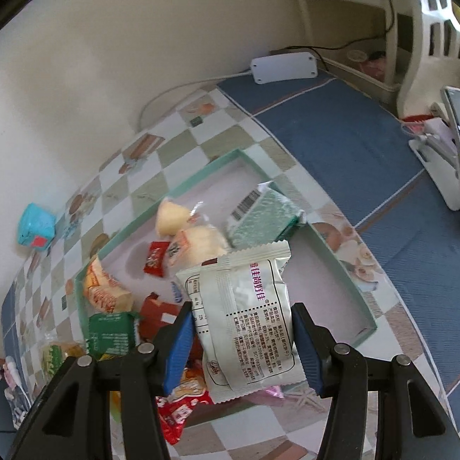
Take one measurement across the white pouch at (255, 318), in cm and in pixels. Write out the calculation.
Actual size ~ 4.8 cm
Endpoints: (197, 334), (290, 310)
Size in pixels = sqrt((290 - 197)**2 + (334 - 310)**2) = 96 px
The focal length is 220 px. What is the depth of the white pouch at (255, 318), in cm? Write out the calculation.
Distance = focal length * actual size / size in pixels = 220 * 4.8 / 96 = 11.0 cm
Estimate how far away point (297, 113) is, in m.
0.265
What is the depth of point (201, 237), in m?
0.174
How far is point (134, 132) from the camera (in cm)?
36.7
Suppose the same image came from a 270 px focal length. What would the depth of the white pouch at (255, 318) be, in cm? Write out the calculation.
Distance = focal length * actual size / size in pixels = 270 * 4.8 / 96 = 13.5 cm
